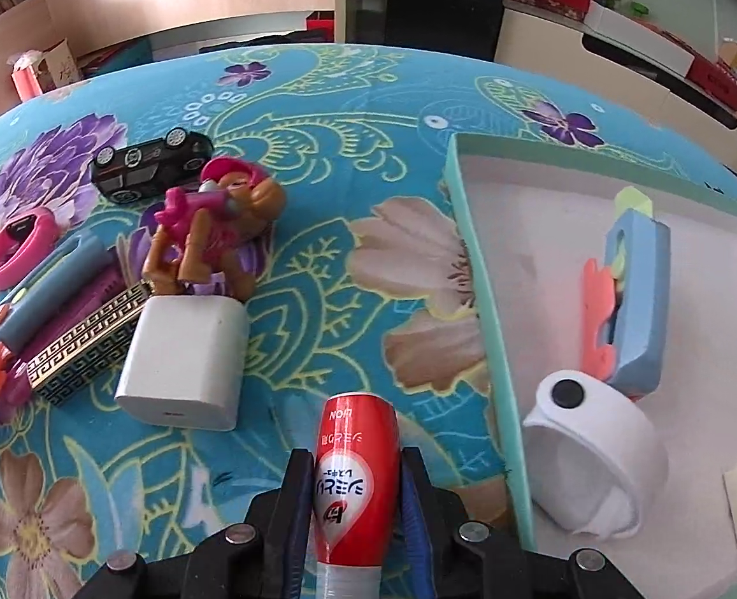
The pink outfit at (213, 222) lies at roughly 131 millimetres from the camera.
From the lens, the white charger block at (183, 369) is about 114 millimetres away.
The Euclidean distance from the spot at (257, 136) to the black button at (568, 393) measures 217 millimetres.
The flowered blanket at (288, 318) has a depth from the camera of 155 millimetres.
